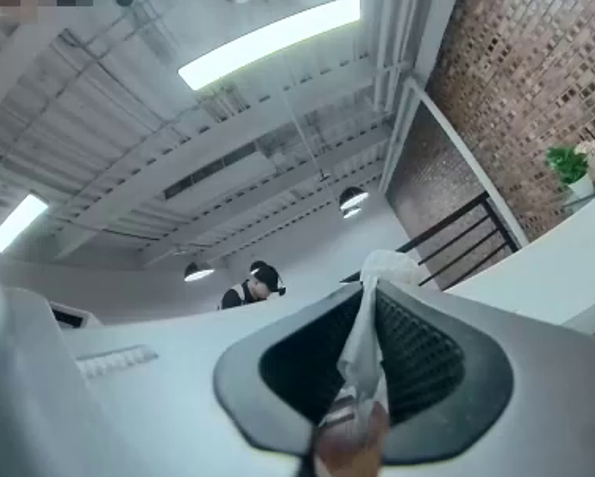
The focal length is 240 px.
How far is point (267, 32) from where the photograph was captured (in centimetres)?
99.9

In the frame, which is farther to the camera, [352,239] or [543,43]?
[352,239]

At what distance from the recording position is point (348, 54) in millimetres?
1907

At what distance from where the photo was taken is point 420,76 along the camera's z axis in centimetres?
187.5

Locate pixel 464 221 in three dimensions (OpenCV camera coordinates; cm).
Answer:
(226.8, -11.0, 277.2)

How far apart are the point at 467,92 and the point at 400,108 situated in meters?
1.21

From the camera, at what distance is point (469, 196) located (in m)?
2.33

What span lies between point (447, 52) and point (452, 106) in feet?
1.85

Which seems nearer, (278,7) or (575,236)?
(575,236)

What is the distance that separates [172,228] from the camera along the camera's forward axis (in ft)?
13.67

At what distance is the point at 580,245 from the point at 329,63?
2.49 m

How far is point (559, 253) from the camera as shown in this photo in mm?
464

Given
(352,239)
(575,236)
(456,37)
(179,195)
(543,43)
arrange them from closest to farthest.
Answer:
(575,236) < (543,43) < (456,37) < (179,195) < (352,239)

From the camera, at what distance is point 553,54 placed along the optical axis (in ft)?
1.72

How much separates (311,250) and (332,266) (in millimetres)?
537

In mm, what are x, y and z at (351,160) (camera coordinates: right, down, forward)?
(958, -1431, 4181)

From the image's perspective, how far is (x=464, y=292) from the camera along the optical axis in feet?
2.60
